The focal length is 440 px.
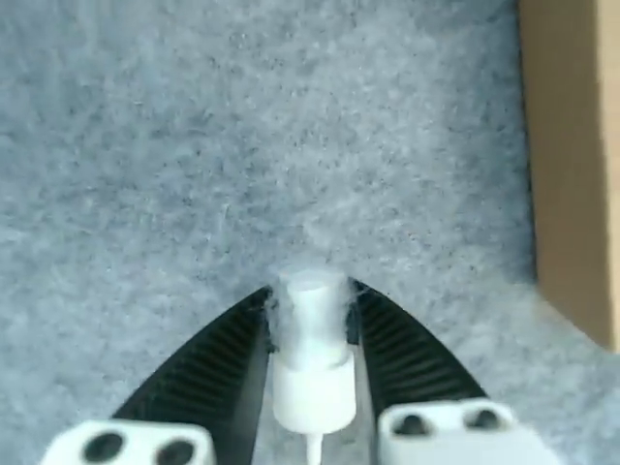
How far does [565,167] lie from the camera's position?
0.12 metres

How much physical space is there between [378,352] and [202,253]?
0.245ft

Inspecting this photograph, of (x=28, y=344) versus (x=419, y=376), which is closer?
(x=419, y=376)

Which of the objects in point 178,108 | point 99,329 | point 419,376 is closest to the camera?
point 419,376

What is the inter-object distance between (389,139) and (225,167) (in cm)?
5.3

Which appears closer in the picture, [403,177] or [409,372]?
[409,372]

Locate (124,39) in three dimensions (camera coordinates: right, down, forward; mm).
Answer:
(-55, -57, 130)

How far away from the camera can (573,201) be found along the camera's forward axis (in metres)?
0.11

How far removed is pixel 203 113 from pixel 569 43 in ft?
0.33

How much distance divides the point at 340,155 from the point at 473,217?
1.89 inches

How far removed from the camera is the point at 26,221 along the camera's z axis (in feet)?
0.48

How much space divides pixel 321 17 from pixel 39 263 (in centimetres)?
12.3

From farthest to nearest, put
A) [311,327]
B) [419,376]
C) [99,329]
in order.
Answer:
[99,329] > [311,327] > [419,376]

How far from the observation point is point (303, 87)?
0.437ft

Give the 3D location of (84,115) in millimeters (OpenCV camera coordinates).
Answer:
(-70, -36, 137)

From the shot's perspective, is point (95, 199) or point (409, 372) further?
point (95, 199)

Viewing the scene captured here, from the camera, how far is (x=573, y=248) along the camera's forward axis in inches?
4.69

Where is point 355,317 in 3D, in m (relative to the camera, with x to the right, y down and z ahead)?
(0.012, 0.023, 0.117)

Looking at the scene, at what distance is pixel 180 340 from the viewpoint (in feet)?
0.52

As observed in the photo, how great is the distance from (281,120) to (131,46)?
0.161 ft

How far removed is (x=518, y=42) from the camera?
0.13 meters

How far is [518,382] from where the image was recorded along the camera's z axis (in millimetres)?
160

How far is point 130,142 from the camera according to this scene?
0.456 feet
